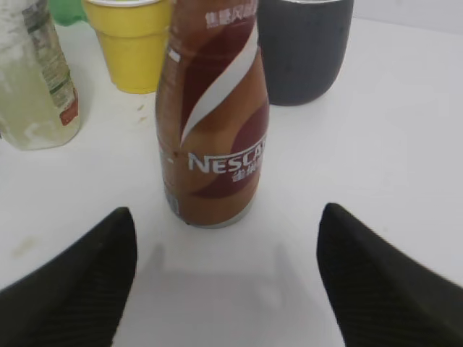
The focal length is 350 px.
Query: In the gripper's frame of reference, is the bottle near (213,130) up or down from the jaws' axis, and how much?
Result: 2.3 cm up relative to the gripper axis.
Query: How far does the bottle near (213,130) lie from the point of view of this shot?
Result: The depth is 14.8 cm.
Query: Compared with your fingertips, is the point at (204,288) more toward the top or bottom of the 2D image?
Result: The point at (204,288) is closer to the bottom edge than the fingertips.
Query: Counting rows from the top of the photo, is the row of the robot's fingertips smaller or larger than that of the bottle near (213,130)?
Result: The row number is larger for the robot's fingertips.
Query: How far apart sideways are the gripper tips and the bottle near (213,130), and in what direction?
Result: About 0.6 cm to the left.
